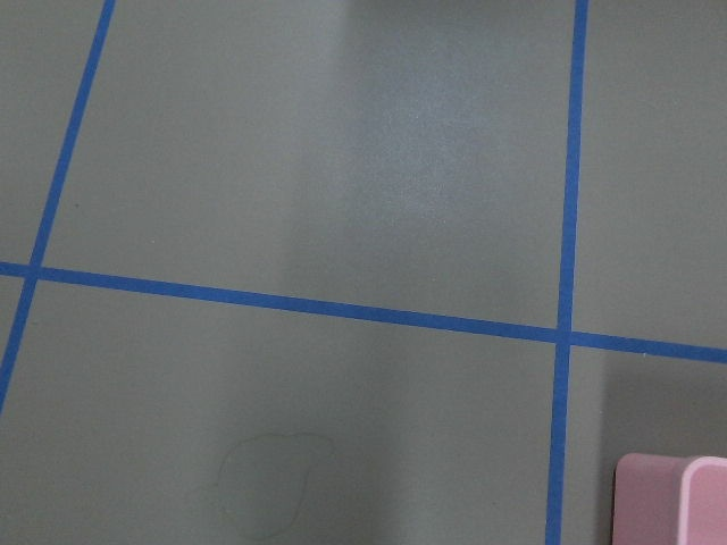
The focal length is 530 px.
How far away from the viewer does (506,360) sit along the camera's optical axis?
0.373 m

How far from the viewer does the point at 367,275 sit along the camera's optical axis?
1.283 feet

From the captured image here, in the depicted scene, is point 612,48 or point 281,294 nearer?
point 281,294

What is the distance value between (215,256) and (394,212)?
140 millimetres

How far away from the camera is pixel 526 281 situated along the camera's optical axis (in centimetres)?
38.5

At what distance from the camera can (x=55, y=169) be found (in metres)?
0.421

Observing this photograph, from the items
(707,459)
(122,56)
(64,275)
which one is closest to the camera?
(707,459)

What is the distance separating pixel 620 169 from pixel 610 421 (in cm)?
18.7

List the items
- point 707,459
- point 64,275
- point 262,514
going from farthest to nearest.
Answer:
point 64,275
point 262,514
point 707,459

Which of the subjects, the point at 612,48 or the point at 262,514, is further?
the point at 612,48

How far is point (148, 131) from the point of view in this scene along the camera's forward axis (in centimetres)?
42.5

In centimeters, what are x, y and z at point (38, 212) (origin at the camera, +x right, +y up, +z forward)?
(-25.8, 4.6, 41.4)

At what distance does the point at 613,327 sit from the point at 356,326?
184 mm

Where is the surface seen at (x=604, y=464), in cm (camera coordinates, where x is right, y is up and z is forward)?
(16.2, -13.2, 35.5)

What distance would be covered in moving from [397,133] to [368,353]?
173mm

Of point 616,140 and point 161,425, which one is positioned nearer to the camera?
point 161,425

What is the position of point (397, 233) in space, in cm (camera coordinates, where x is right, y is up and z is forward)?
(2.4, 2.8, 39.7)

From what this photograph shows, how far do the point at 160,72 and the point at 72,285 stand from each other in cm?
18.8

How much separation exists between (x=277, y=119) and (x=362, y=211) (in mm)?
104

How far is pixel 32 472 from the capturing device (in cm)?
37.2

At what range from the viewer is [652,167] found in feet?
1.307

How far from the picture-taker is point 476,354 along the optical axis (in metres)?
0.375

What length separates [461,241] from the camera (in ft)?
1.290
